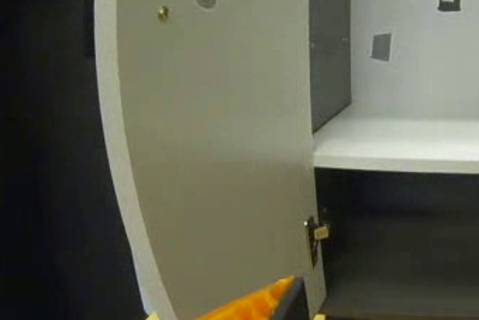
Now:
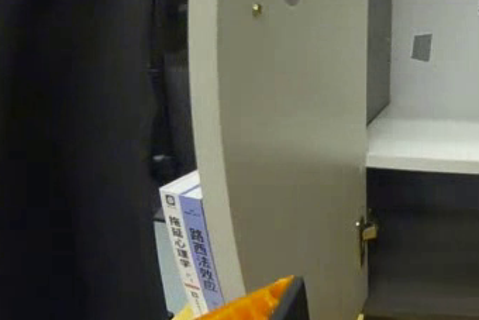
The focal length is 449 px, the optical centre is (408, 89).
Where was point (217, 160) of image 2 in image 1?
[125, 161]
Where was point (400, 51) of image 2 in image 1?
[360, 51]
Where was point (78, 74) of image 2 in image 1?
[48, 80]
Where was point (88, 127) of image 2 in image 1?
[59, 133]
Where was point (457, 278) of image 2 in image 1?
[416, 278]
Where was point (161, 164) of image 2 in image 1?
hidden
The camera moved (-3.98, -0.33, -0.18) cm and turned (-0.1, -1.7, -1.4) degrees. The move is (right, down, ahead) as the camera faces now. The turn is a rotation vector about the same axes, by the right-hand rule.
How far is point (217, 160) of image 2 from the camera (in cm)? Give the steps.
Same point in image 1: (125, 161)
Lens distortion: too large to triangulate
Depth ~ 16.7 cm
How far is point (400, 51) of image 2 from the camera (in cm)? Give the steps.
Same point in image 1: (360, 51)
Lens distortion: too large to triangulate
Depth ~ 67.5 cm
